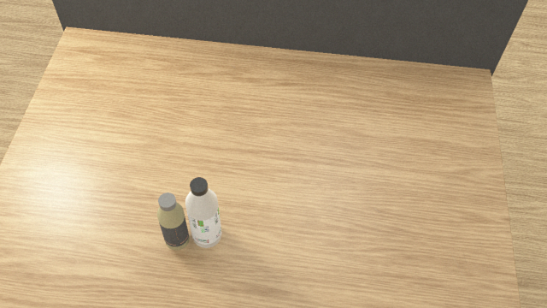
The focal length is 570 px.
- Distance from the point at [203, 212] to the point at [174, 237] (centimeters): 9.9
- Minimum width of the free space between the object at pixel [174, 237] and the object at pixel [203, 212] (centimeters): 0.5
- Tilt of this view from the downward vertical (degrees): 35
